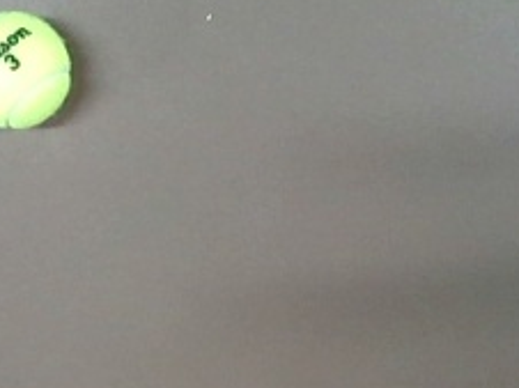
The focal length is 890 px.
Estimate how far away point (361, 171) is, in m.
0.569
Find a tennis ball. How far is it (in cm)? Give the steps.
Position in the image: (12, 60)
Opposite edges: (11, 12), (11, 127)
Span in the image = 127 - 12 = 115 px
True span: about 6.5 cm
Depth = focal length * true span / span in the image = 890 * 6.5 / 115 = 50.3 cm
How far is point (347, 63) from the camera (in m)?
0.555
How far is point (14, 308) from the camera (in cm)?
59.3
